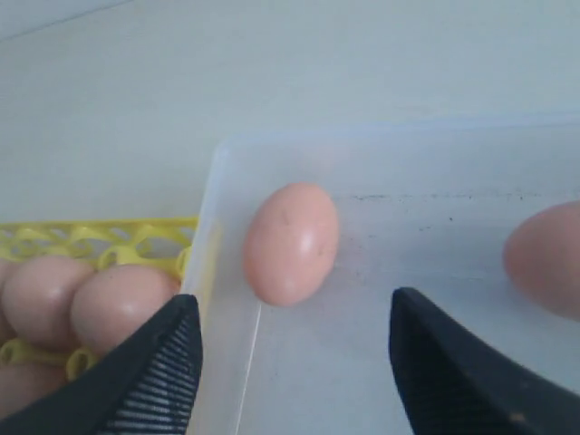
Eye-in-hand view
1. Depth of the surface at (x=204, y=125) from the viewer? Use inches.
about 11.7 in
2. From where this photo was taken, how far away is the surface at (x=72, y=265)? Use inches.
about 8.4 in
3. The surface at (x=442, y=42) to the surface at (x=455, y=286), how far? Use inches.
about 5.4 in
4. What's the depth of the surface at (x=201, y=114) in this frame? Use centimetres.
about 30.1 cm
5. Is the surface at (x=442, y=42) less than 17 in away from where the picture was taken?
yes
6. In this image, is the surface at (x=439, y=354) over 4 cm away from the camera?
yes
